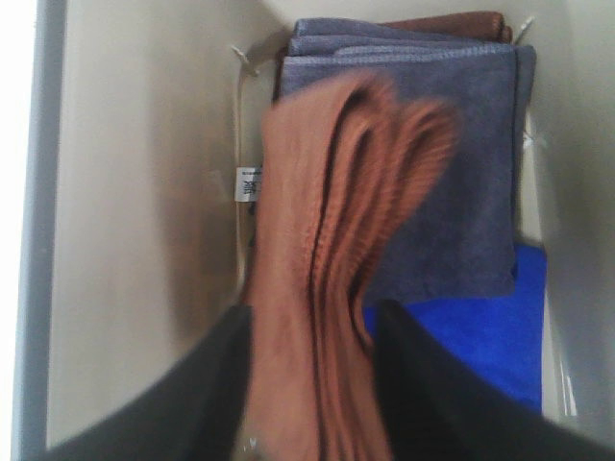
Between the grey-purple folded towel at pixel <461, 173> and the spot at pixel <93, 103>, the one lying at greater depth is the grey-purple folded towel at pixel <461, 173>.
By my estimate, the spot at pixel <131, 69> is 23.3 centimetres from the camera.
The distance separating the spot at pixel <230, 193> and the grey-purple folded towel at pixel <461, 173> is roughly 16.1 centimetres.
